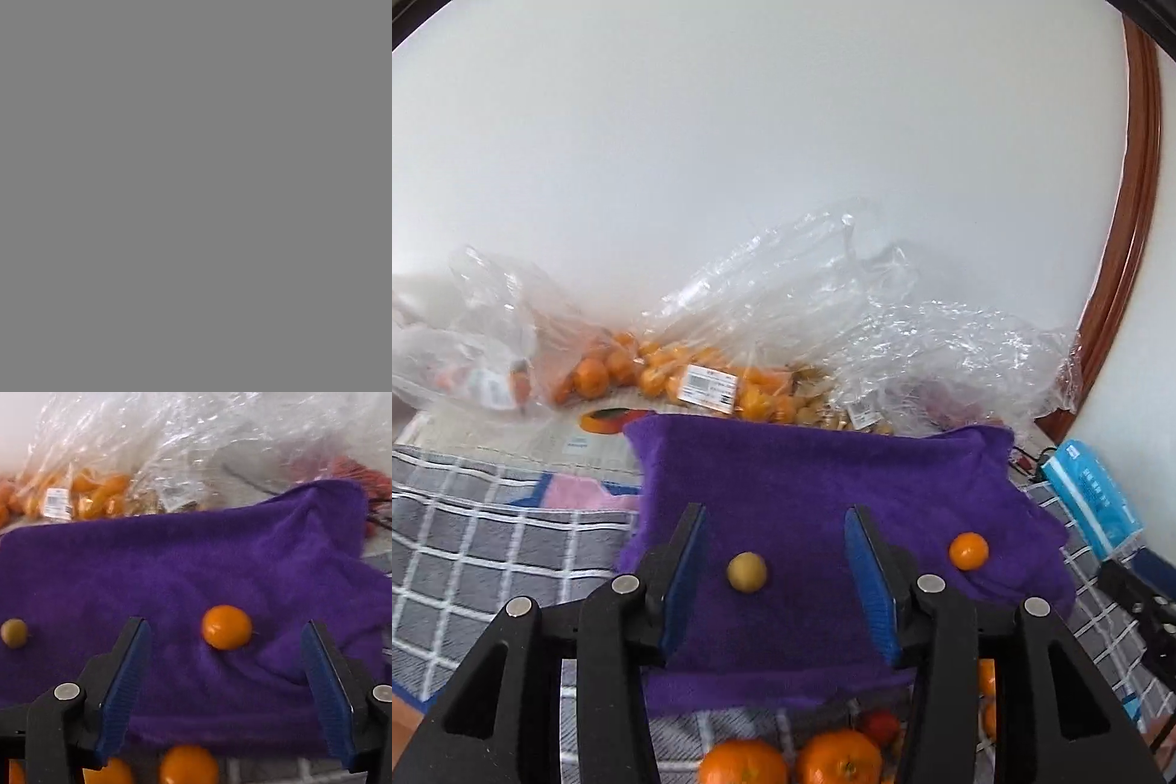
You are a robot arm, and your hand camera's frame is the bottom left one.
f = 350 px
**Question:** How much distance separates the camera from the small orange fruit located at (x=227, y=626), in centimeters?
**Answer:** 22.8 centimetres.

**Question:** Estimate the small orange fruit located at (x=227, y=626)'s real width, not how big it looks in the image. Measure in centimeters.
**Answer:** 3.6 centimetres.

